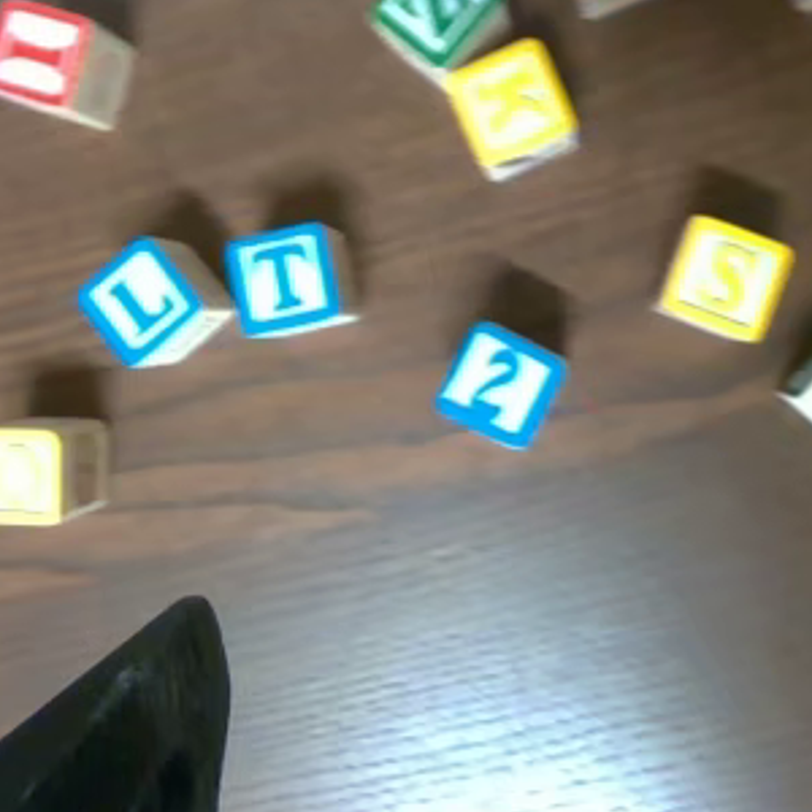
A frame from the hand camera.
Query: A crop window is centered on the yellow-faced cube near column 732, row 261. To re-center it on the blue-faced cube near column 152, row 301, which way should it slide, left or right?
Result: left
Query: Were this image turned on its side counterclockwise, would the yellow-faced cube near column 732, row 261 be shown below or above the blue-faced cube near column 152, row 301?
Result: above
